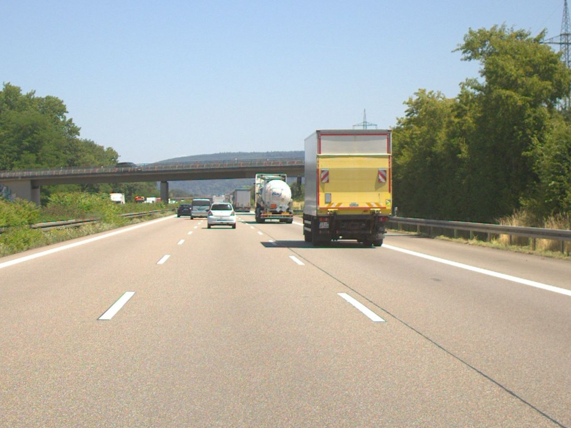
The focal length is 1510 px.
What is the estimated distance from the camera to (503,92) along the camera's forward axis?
67.8 metres

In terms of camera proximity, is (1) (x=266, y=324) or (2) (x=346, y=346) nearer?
(2) (x=346, y=346)

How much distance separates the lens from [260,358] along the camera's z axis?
14595mm

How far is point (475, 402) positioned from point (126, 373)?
3.28 metres

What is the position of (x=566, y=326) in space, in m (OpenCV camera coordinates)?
(3.47, 1.38, 18.78)

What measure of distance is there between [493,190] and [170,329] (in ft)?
174

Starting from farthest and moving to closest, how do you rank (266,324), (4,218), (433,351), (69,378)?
(4,218) > (266,324) > (433,351) > (69,378)

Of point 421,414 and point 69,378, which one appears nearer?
point 421,414

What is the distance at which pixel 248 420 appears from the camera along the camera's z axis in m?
10.4

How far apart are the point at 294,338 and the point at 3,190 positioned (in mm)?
36654

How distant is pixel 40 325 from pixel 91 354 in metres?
3.34

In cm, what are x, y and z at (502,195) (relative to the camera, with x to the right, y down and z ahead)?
(979, -83, 6871)

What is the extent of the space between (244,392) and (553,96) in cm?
5469

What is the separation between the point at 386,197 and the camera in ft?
164

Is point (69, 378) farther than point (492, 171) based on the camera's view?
No

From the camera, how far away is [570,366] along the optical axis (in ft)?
46.1

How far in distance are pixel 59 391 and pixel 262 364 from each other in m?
2.67

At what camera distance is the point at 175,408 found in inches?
435

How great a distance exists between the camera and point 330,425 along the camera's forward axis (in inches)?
405

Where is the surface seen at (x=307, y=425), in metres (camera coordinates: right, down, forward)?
(0.15, 1.43, 10.28)

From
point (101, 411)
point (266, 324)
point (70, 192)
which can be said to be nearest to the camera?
point (101, 411)

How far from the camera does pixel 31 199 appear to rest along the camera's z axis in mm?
51751

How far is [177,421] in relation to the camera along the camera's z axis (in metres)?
10.4
